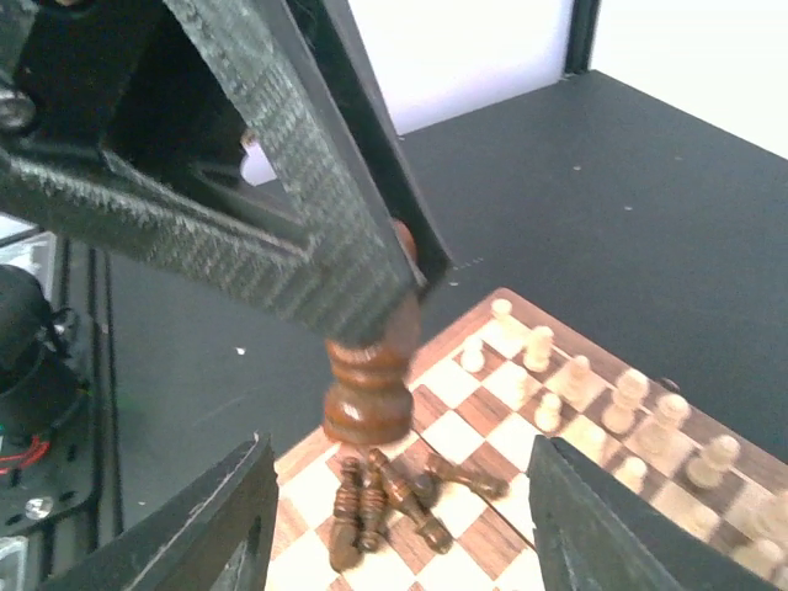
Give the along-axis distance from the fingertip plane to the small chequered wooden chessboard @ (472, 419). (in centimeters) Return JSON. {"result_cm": 18.6}
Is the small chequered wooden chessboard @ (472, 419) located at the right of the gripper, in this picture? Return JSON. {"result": true}
